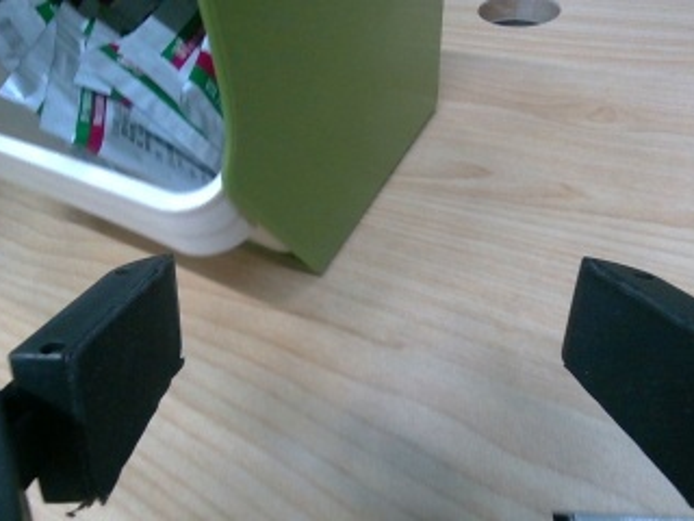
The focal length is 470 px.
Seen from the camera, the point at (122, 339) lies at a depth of 3 in.
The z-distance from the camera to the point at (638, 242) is 7 in.
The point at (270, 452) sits 5 in from the camera.
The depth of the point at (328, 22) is 5 in.
